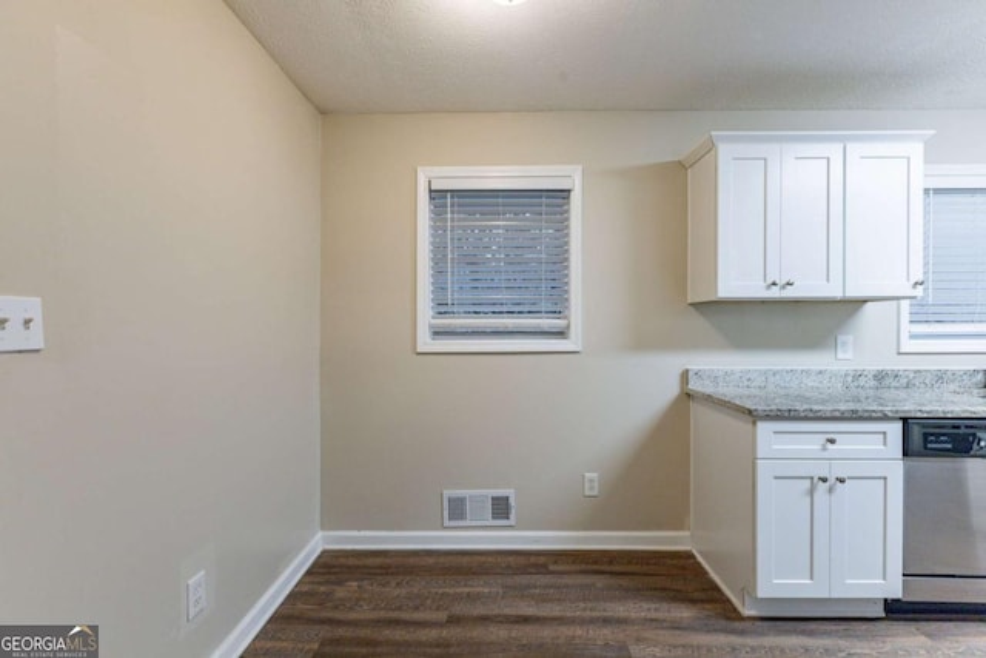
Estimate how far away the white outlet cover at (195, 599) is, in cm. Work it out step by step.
Endpoints: (196, 572), (196, 618)
Physical span ≈ 14.8 cm
Span in pixels = 618 - 572 = 46 px
Focal length ≈ 480 px
Depth = focal length * physical span / span in pixels = 480 * 14.8 / 46 = 154.4 cm
